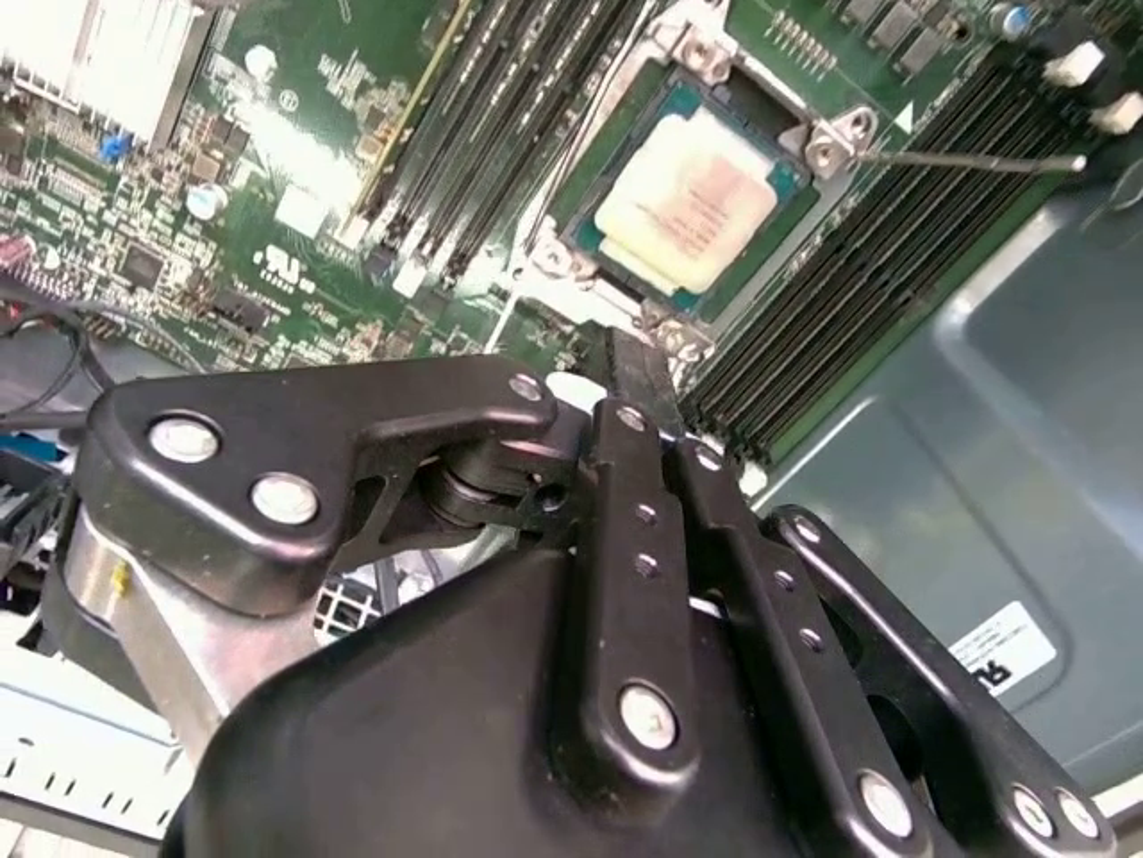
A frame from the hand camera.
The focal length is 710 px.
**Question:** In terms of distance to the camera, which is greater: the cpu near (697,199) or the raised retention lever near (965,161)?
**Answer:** the cpu

